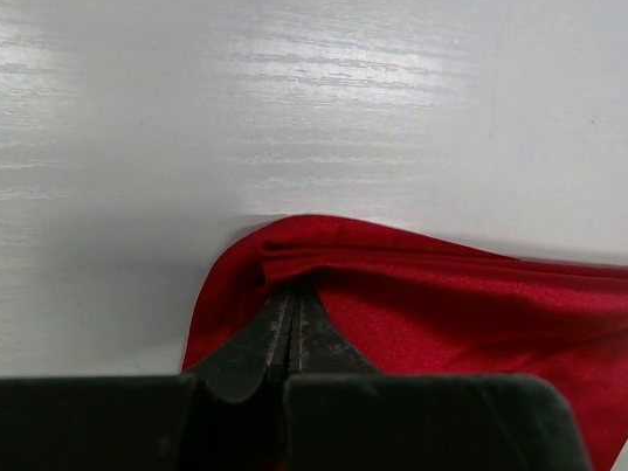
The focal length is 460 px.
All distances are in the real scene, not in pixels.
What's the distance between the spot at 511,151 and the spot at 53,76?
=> 145 mm
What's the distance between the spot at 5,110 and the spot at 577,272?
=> 211 mm
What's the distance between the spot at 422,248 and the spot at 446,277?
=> 14 mm
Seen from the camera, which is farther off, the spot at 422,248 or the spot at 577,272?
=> The spot at 577,272
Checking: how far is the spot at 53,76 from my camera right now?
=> 107 mm
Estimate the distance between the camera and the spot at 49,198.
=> 115 mm
